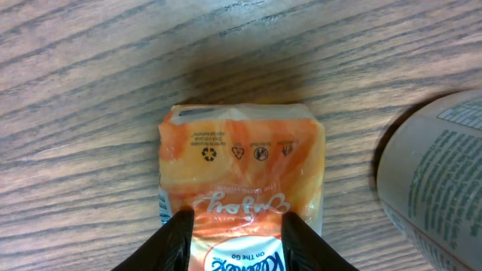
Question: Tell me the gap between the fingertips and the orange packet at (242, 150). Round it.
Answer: Roughly 0.03 m.

